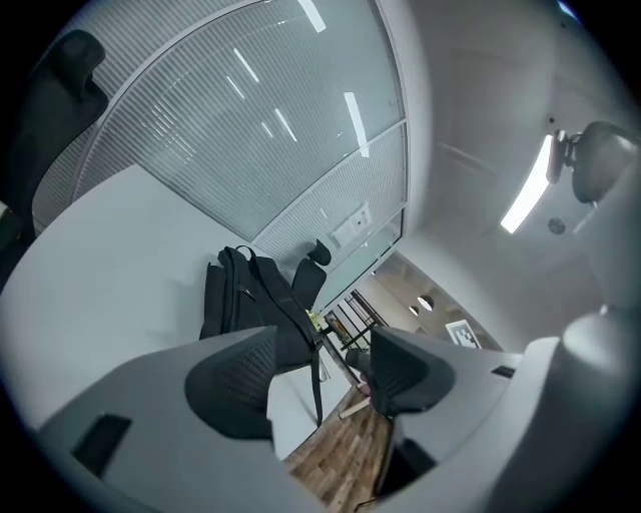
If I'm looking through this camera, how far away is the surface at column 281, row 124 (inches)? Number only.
24.1
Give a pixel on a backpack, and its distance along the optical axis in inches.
column 240, row 300, 11.6 inches
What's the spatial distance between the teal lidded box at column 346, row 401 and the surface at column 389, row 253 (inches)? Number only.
teal lidded box not found
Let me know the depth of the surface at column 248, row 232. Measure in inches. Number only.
36.5
